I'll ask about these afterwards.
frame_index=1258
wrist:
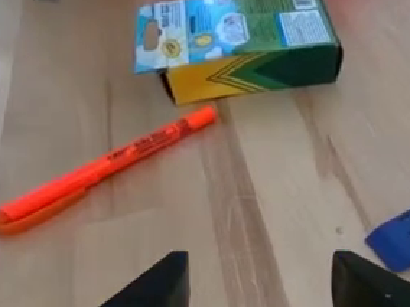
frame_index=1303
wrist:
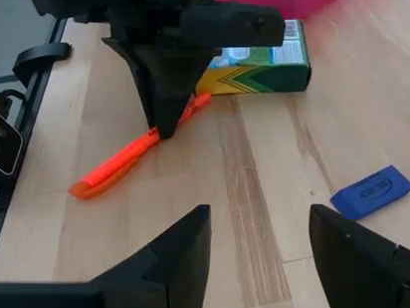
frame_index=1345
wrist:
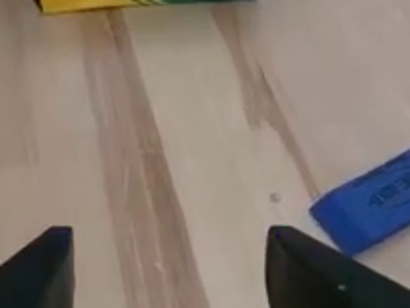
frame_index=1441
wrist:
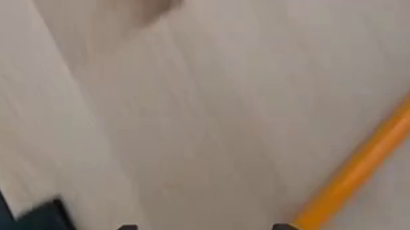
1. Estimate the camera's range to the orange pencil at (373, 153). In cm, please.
14 centimeters
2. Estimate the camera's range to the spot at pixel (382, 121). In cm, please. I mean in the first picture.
25 centimeters
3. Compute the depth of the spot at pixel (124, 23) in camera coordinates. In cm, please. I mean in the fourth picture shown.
15 centimeters
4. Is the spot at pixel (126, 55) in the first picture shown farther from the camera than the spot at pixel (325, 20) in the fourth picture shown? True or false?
true
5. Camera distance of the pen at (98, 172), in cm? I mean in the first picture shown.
25 centimeters
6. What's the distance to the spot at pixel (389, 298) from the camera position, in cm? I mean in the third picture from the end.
6 centimeters
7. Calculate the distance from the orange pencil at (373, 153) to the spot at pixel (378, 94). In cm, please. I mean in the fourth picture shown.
2 centimeters
